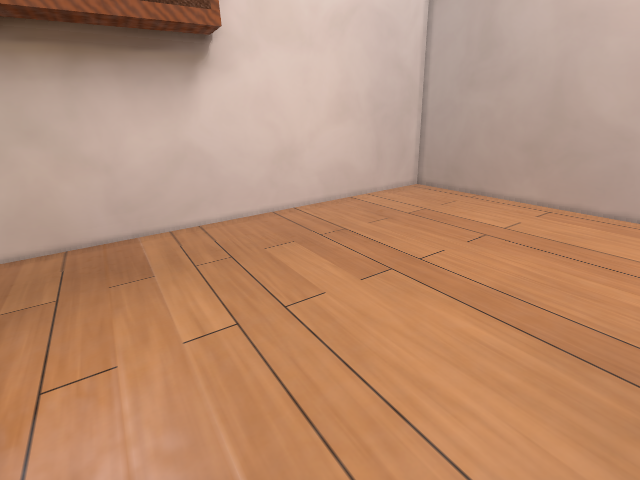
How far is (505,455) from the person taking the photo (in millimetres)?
486

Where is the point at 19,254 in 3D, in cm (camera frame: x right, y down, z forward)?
(-113.7, 5.5, 126.4)

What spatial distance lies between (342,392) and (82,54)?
1437 mm

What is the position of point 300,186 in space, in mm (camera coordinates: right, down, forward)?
(-108, -296, 1849)

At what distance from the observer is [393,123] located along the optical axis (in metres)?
2.09

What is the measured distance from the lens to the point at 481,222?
1496 millimetres

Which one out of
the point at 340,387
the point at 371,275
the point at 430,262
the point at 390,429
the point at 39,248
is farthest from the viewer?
the point at 39,248

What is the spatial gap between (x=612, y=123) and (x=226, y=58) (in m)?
1.67

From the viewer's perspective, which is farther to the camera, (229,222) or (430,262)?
(229,222)

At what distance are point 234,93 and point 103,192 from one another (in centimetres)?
70.3

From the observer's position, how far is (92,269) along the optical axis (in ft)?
3.82

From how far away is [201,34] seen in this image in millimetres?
1392

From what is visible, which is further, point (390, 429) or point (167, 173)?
point (167, 173)

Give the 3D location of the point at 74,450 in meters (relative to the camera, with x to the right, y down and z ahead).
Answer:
(-0.381, 0.327, 0.518)

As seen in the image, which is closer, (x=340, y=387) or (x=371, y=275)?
(x=340, y=387)

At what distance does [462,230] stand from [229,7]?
1367mm

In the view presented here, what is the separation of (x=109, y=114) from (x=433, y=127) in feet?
5.83

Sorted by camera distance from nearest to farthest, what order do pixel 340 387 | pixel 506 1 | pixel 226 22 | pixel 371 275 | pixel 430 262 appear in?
pixel 340 387, pixel 371 275, pixel 430 262, pixel 226 22, pixel 506 1

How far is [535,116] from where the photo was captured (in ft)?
5.38

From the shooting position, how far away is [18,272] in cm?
116.4

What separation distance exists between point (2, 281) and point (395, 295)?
4.158ft

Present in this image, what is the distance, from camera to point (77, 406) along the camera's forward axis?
0.60 metres

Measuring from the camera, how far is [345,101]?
1857mm
